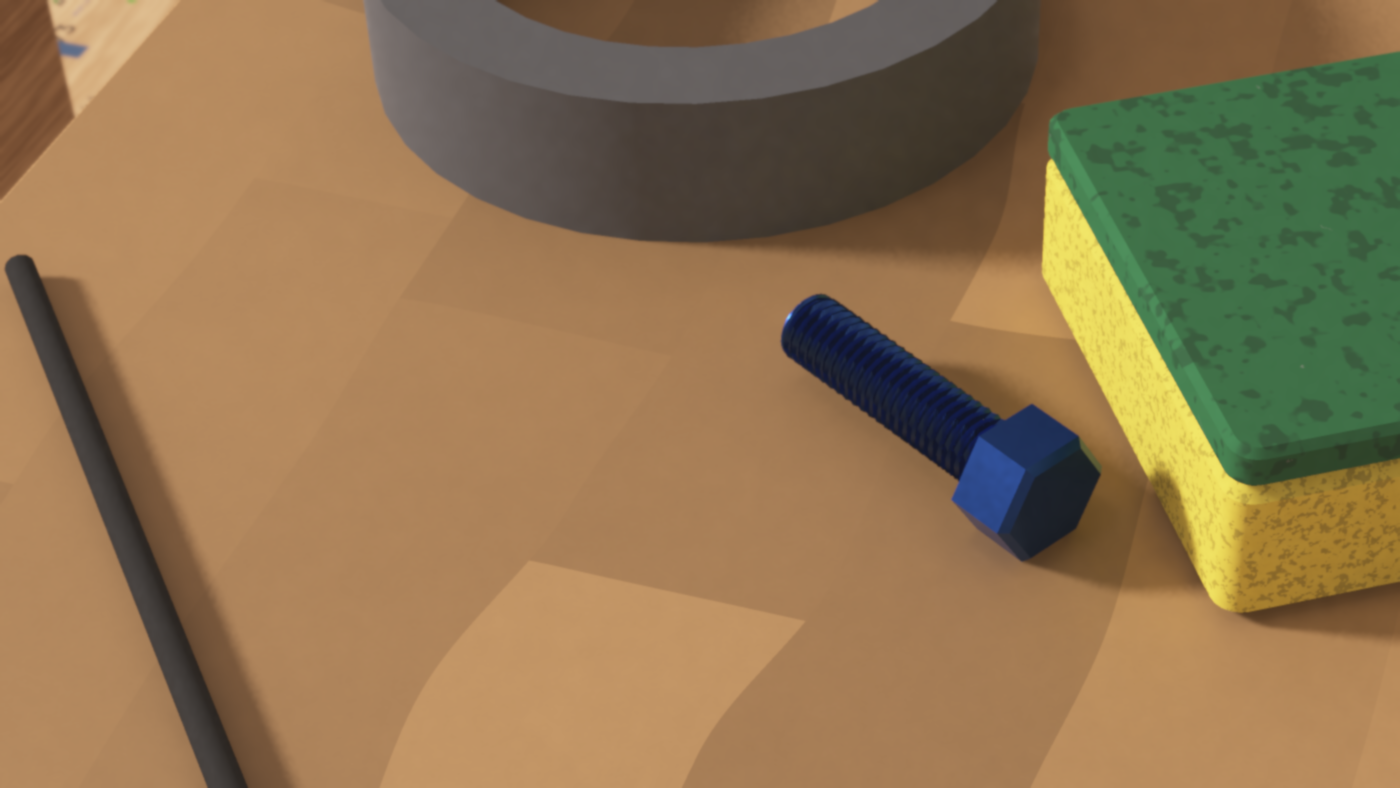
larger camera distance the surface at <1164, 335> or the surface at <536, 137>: The surface at <536, 137>.
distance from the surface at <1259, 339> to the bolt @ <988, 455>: 3.5 centimeters.
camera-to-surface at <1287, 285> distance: 34.5 centimeters.
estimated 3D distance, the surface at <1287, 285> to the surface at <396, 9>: 13.7 centimeters.
